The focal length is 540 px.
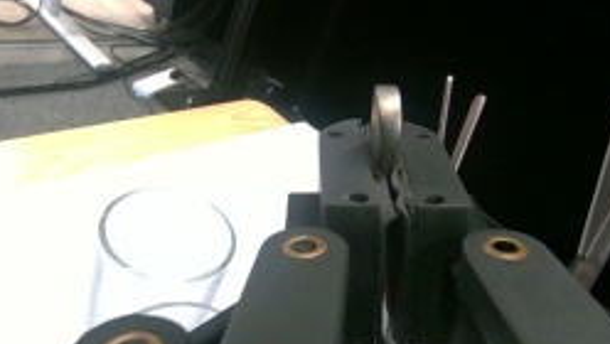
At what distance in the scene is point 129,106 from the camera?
1699mm

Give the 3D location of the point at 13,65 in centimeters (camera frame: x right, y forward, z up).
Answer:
(-87.8, 166.5, 32.4)

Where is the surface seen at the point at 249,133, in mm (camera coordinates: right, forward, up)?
(-60, 597, 42)

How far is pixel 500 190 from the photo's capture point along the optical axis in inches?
51.62

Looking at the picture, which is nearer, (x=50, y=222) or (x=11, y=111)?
(x=50, y=222)

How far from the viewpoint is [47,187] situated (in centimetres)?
40.2

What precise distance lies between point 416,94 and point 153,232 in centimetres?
122.4

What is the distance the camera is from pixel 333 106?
1651 millimetres

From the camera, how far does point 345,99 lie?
1.606 metres

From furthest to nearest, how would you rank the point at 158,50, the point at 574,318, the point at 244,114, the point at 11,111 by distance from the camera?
1. the point at 158,50
2. the point at 11,111
3. the point at 244,114
4. the point at 574,318

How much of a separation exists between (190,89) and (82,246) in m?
1.542

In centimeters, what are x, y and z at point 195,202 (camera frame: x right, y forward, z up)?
(-5.5, 27.8, -1.6)

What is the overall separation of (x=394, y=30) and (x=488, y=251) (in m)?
1.407

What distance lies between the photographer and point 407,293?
0.292ft

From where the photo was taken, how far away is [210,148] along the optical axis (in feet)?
1.681

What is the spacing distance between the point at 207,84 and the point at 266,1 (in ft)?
1.574

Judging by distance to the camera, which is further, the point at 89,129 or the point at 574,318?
the point at 89,129

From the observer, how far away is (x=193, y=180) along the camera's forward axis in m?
0.466

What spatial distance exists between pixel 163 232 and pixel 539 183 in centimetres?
114.2

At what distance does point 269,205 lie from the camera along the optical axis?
0.473m

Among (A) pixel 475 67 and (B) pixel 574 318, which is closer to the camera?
(B) pixel 574 318

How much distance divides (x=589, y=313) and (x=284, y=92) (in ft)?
6.505

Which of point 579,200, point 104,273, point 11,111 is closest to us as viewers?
point 104,273
